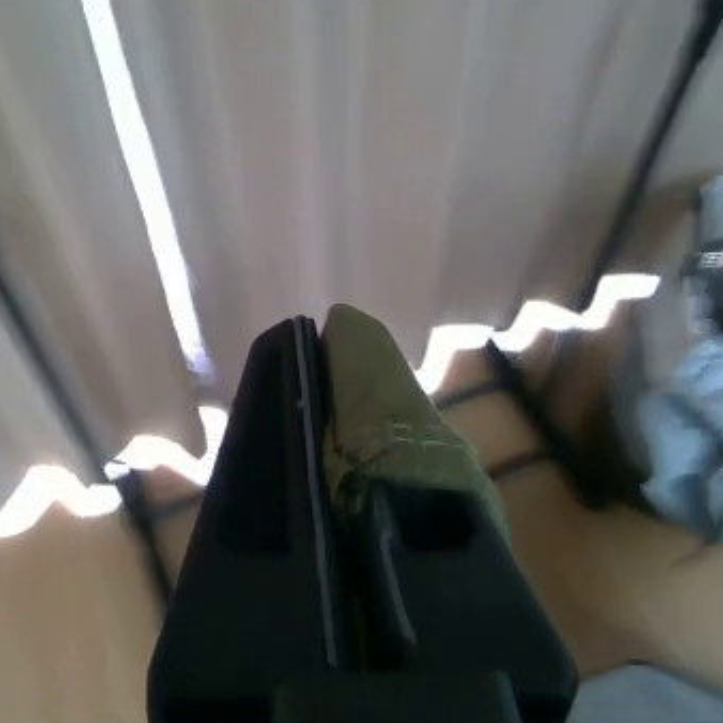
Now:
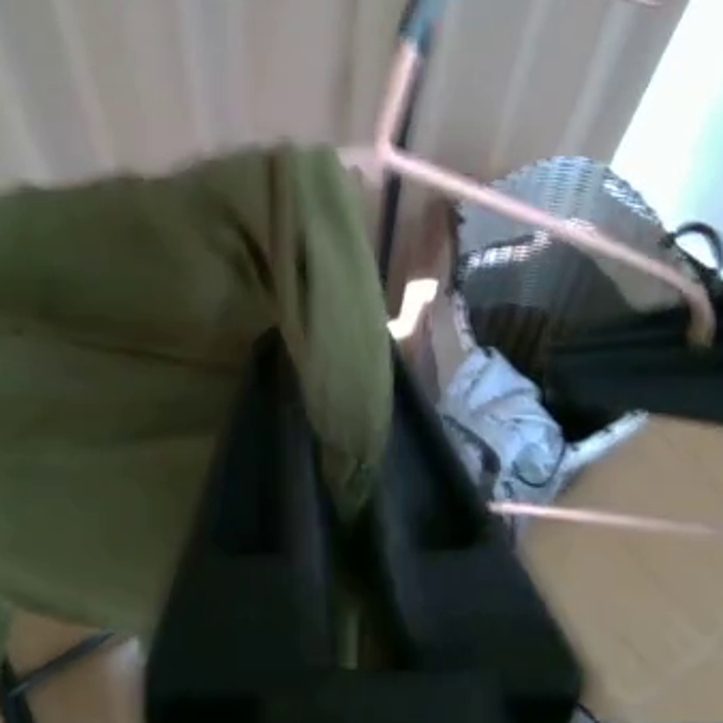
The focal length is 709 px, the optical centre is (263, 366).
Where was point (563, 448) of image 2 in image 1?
out of view
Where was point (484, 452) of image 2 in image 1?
[715, 440]
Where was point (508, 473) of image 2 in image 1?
out of view
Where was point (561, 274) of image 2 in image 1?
out of view
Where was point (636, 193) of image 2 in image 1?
out of view
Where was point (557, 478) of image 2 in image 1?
out of view
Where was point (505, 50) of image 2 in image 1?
out of view
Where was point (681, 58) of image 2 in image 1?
out of view
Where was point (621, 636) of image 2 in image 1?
out of view
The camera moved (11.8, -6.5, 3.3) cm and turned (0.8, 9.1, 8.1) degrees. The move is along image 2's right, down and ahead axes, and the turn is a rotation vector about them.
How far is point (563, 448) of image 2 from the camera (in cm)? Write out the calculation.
Match in image 1: out of view, so can't triangulate
Estimated depth ~ 79.2 cm
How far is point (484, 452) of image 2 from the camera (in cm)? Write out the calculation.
Match in image 1: (715, 440)
Lens distortion: small
Corrected for the turn = (715, 440) rotated by (-0.8, -9.1, -8.1) degrees = (577, 392)
Parallax in x = 577 - 484 = 93 px
Pixels from centre = 577 - 263 = 314 px
Depth = (focal length * move right - pixels from centre * move ahead) / parallax = (709 * 11.8 - 314 * 3.3) / 93 = (8366.2 - 1036.2) / 93 = 7330 / 93 = 78.8 cm
